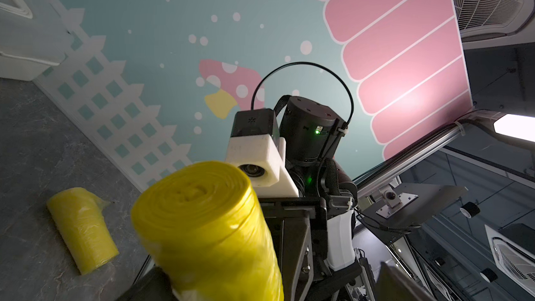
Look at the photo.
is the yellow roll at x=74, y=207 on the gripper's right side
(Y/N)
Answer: N
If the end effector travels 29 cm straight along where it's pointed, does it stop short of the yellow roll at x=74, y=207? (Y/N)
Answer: N
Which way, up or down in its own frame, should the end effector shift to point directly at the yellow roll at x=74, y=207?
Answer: down
